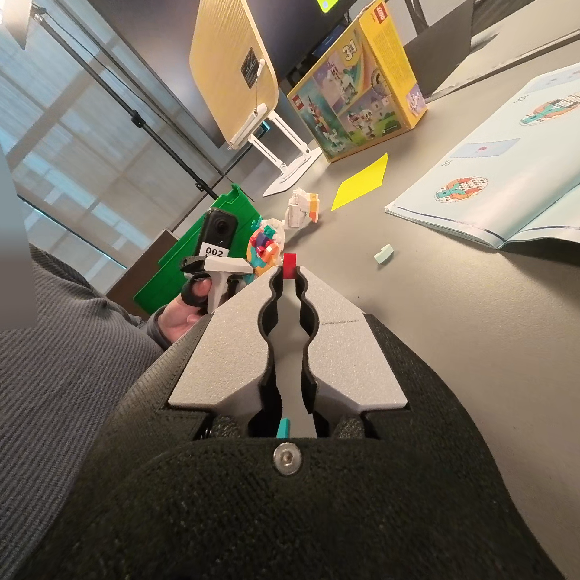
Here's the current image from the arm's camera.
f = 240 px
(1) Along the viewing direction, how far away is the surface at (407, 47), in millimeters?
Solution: 454 millimeters.
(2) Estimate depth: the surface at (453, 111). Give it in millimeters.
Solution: 292 millimeters.
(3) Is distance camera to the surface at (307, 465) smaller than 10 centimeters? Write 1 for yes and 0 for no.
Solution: 1
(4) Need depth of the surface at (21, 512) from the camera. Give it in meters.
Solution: 0.141 meters.
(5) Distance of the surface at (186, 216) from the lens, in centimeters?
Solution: 282.0 centimeters.
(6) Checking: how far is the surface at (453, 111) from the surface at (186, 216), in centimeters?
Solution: 295.5 centimeters.
